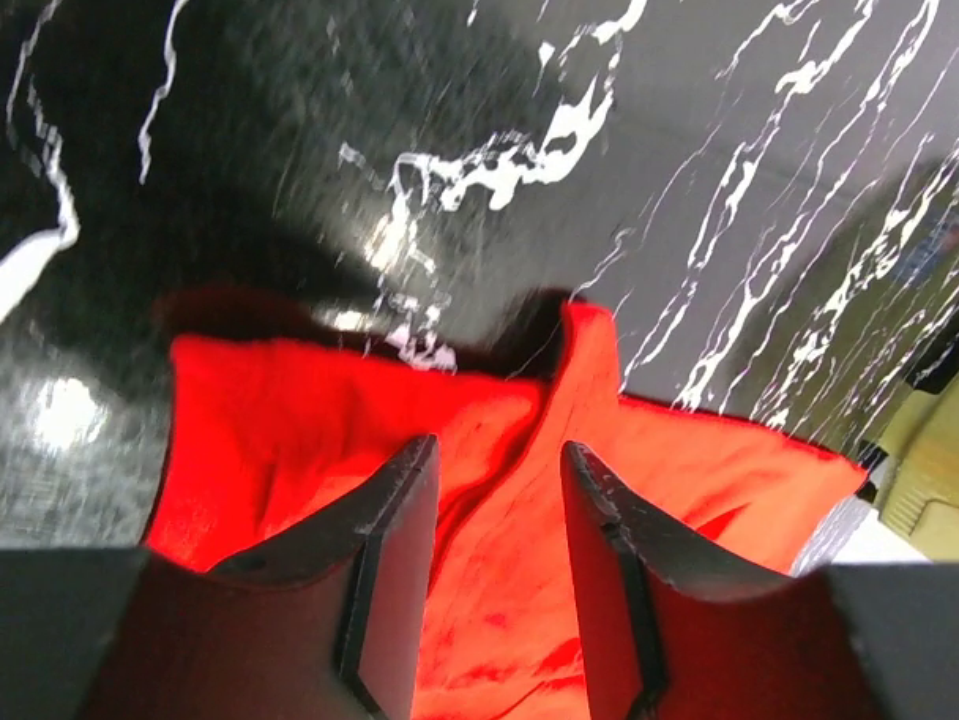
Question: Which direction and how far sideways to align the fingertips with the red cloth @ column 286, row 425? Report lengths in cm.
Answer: 4.7 centimeters left

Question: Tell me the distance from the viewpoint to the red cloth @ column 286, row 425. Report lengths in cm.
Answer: 13.5 centimeters

